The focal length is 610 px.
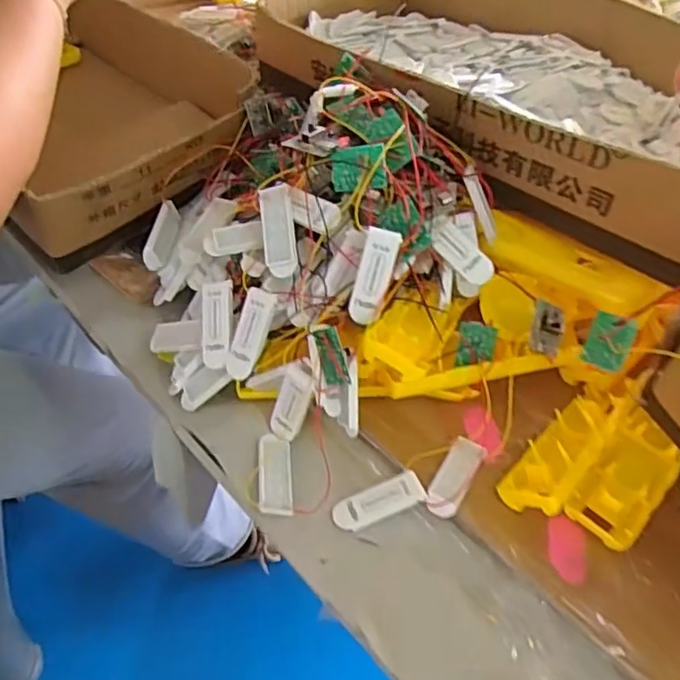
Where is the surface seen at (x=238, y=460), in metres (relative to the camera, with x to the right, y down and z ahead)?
(-0.065, 0.077, 0.391)

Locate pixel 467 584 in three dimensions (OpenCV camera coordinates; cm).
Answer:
(7.4, 14.1, 35.3)

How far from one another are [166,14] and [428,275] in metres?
0.686

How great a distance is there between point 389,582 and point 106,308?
11.37 inches

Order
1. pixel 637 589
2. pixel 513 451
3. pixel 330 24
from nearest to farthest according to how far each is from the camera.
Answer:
pixel 637 589
pixel 513 451
pixel 330 24

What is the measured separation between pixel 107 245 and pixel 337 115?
0.203 meters

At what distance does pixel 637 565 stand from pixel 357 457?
18.0cm

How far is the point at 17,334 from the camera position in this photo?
853 millimetres

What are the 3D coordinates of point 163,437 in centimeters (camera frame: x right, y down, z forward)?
(-12.1, 6.7, 42.0)

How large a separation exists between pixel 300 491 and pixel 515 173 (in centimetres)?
26.3

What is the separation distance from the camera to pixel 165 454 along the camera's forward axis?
41.9 centimetres

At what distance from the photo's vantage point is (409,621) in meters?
0.335

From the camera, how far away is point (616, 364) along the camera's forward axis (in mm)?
385

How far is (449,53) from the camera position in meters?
0.563

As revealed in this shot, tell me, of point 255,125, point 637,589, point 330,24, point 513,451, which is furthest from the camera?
point 330,24

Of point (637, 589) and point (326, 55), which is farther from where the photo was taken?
point (326, 55)

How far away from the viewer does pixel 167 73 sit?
61.0cm

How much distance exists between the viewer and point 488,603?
0.347m

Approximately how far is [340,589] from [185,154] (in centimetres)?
32.4

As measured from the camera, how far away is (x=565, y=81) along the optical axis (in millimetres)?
501

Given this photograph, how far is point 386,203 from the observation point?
1.302ft

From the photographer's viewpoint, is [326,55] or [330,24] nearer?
[326,55]

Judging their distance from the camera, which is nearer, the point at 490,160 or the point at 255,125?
the point at 490,160
